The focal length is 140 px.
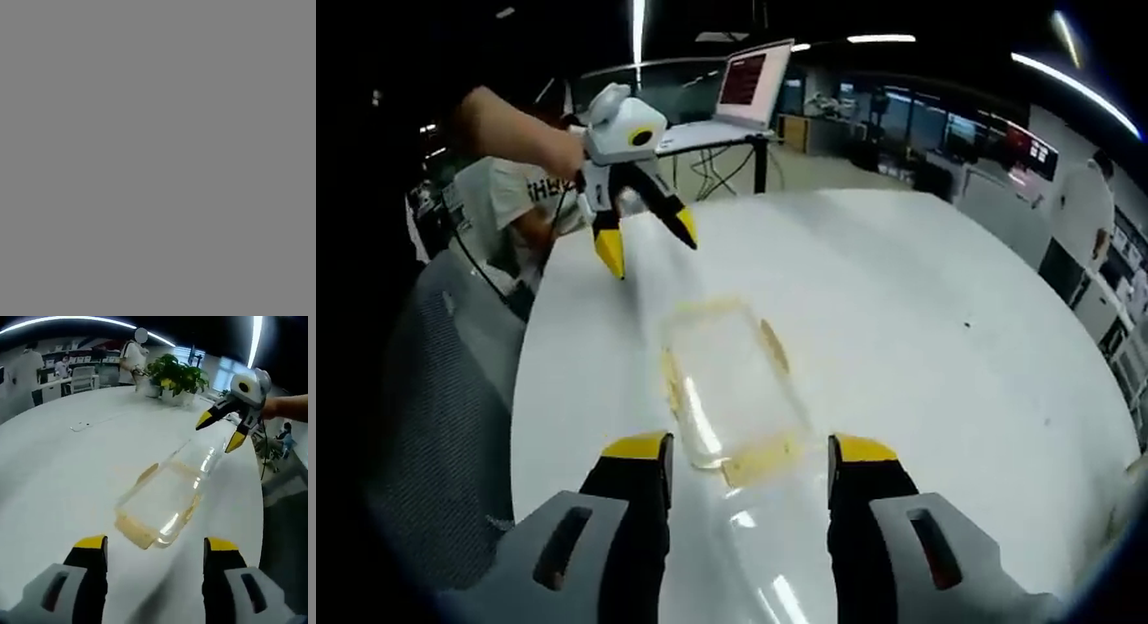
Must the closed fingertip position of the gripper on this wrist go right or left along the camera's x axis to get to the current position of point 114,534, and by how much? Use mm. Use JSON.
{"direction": "left", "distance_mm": 57}

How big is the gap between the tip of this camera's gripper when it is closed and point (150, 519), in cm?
8.7

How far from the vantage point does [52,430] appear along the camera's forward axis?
352mm

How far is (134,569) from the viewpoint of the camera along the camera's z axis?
5.64 inches

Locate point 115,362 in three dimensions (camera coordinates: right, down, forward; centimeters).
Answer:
(-138.6, -385.0, 353.0)

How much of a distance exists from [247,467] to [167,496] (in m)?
0.353

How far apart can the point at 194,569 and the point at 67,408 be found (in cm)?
76.5

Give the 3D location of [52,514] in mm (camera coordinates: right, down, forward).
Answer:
(-169, 72, 169)

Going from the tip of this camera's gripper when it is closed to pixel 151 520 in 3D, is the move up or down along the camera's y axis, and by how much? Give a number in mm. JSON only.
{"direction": "down", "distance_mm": 24}

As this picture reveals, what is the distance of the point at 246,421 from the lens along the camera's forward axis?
0.212 m

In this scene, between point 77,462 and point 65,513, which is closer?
point 65,513

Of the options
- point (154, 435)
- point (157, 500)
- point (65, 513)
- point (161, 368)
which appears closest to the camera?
point (65, 513)

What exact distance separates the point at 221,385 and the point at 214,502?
6004 millimetres

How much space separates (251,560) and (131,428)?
0.473m

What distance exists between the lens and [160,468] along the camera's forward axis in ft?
0.985

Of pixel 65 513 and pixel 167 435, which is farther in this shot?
pixel 167 435

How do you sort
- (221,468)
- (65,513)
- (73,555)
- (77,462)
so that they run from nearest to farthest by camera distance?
(73,555) → (65,513) → (77,462) → (221,468)

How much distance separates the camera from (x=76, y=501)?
0.655ft

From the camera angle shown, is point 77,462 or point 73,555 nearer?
point 73,555

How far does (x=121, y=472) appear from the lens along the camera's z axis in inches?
10.67

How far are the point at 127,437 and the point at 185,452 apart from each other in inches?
6.70

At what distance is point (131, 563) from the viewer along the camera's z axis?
5.85 inches

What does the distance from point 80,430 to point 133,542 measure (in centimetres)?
36.1

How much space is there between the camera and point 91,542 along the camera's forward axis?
8.5cm

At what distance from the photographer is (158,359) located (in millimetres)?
593

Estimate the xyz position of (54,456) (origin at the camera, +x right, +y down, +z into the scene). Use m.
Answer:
(-0.243, -0.036, 0.267)

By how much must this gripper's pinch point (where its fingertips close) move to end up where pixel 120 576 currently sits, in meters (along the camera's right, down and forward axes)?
(-0.044, 0.082, 0.009)
